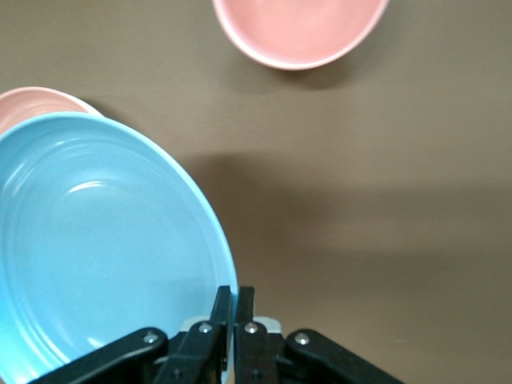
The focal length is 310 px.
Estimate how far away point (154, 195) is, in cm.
17.6
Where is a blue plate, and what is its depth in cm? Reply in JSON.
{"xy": [114, 250], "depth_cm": 18.8}
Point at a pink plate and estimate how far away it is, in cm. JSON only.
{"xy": [283, 34], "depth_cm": 27.8}
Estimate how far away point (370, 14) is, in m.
0.23
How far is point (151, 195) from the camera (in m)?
0.18
